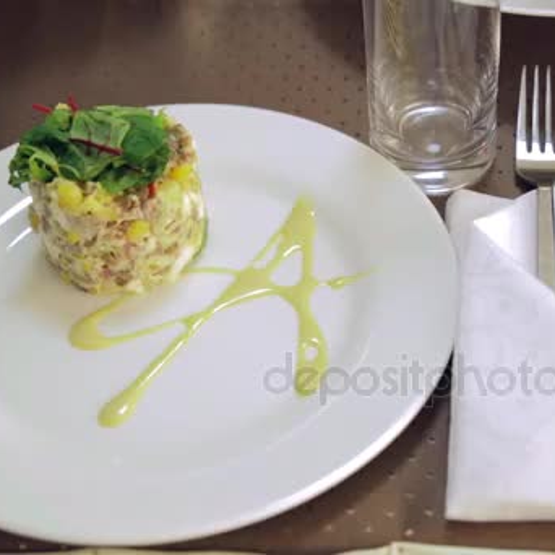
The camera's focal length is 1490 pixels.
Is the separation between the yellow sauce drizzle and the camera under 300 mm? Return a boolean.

False

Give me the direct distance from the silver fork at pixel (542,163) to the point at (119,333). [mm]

236

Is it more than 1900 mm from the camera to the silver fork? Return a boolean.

False

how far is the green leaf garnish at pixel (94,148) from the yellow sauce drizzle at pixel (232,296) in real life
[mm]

100

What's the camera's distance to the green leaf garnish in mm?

710

